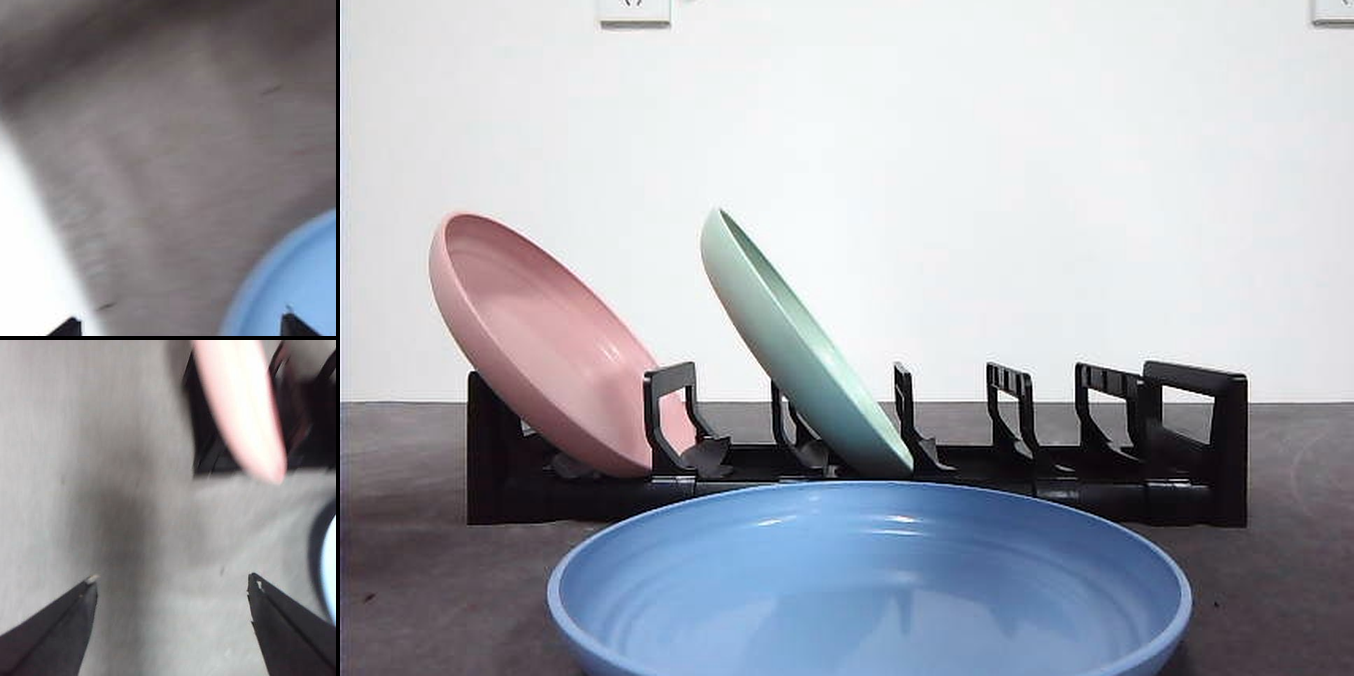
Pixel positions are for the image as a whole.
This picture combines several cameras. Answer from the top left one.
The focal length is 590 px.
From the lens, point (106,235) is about 13.3 in away.
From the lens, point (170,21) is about 15.2 in away.
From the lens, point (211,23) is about 15.0 in away.
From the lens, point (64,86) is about 15.0 in away.
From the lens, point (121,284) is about 12.8 in away.
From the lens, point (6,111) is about 15.0 in away.
